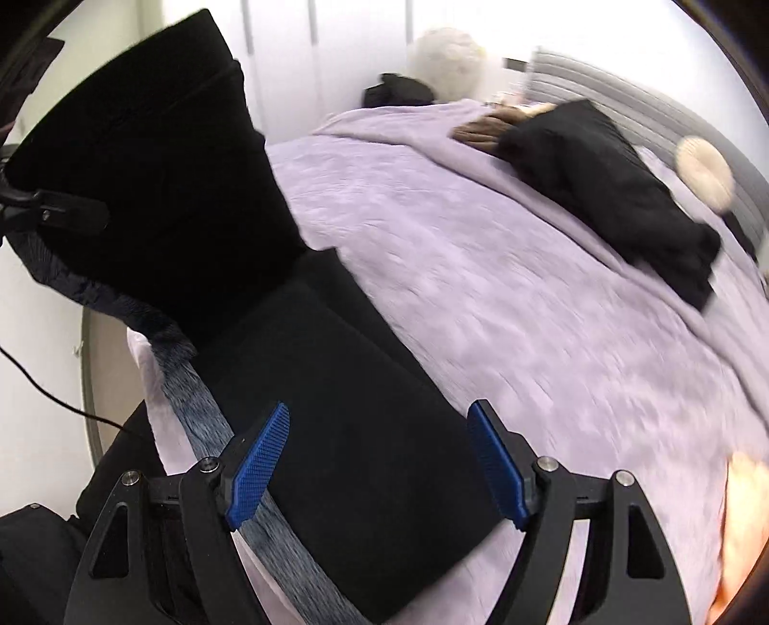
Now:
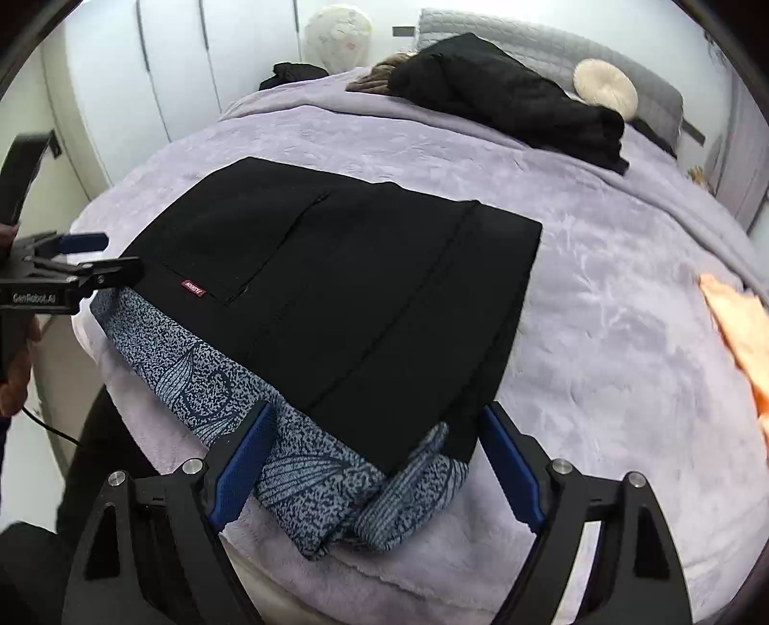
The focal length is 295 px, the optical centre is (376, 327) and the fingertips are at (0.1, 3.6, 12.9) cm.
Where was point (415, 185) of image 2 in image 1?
[494, 311]
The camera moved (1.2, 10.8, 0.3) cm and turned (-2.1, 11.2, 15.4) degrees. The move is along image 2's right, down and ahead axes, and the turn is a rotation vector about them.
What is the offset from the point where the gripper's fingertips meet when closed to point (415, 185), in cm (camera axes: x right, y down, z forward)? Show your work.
Same point in image 1: (494, 311)
Lens distortion: too large to triangulate
Depth by eye ≈ 30.0 cm
Right of the camera ≈ 4.3 cm
Down from the camera ≈ -15.8 cm
Offset = (right, down, depth) − fingertips = (4.3, -15.8, 30.0) − (0.1, 3.6, 12.9) = (4.2, -19.4, 17.1) cm
Would the fingertips close on that exact spot? no
